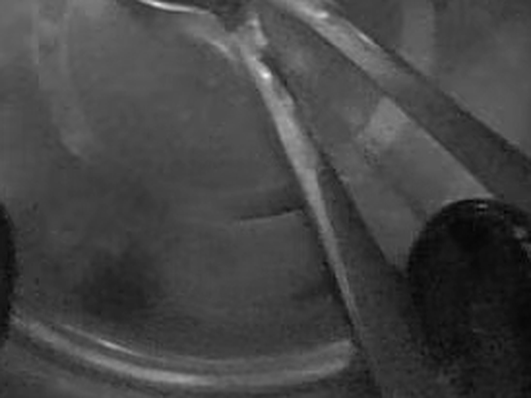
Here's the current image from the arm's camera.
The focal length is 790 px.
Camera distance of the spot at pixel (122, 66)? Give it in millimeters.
154mm

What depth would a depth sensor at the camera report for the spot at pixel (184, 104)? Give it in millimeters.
152mm

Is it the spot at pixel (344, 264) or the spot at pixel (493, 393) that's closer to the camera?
the spot at pixel (493, 393)

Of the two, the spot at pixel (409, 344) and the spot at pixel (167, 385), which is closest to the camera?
the spot at pixel (409, 344)

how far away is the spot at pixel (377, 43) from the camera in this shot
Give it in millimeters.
134mm

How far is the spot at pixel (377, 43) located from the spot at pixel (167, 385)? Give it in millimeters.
69mm

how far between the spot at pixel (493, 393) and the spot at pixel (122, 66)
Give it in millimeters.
99mm

